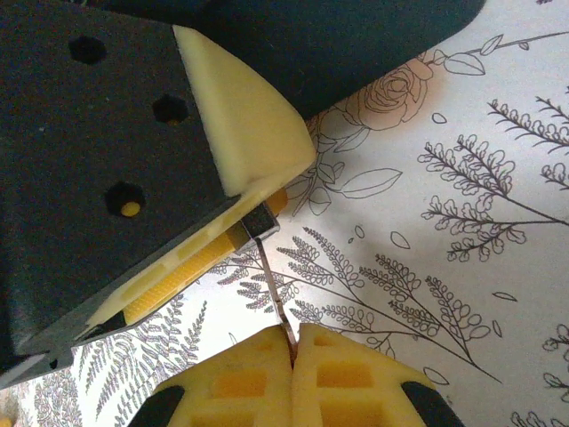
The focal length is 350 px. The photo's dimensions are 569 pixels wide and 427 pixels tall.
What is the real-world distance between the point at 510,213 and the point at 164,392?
0.087 metres

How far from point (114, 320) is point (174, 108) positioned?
0.062 metres

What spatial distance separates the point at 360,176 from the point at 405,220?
0.069ft

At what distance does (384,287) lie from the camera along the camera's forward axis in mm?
102

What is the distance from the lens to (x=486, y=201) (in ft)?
0.292

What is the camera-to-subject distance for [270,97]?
77 mm

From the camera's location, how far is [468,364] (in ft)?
0.282

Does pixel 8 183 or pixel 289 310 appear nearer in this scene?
pixel 8 183

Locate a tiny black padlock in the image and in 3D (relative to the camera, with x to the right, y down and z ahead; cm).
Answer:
(263, 221), at (-0.6, 0.2, 8.2)

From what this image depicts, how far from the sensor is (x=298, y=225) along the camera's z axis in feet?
0.410

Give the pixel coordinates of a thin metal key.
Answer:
[275,295]

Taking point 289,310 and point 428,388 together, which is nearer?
point 428,388

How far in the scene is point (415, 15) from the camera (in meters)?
0.092

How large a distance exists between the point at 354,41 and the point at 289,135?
0.039 m

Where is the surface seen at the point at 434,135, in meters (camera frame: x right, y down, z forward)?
(0.043, -0.022, 0.100)

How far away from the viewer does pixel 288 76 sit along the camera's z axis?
0.101 meters

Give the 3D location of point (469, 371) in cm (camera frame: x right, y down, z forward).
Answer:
(4.6, 3.9, 8.6)

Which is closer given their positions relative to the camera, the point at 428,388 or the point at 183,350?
the point at 428,388

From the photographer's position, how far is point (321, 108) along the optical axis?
119 mm
